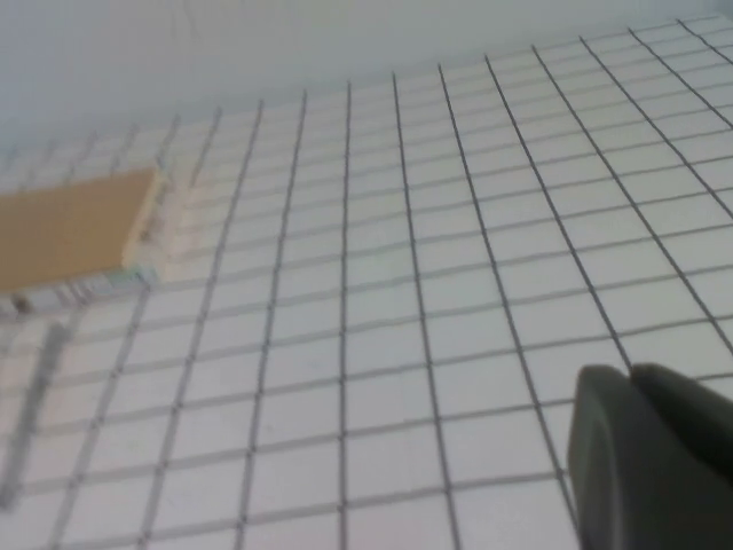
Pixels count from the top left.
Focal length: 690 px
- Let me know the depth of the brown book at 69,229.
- 547 mm
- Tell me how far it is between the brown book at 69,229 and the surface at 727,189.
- 471 mm
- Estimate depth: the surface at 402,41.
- 743 mm
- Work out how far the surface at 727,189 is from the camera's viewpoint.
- 438 mm
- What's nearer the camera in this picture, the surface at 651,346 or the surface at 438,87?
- the surface at 651,346
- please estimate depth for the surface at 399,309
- 412 mm
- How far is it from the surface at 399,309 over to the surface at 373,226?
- 103 mm
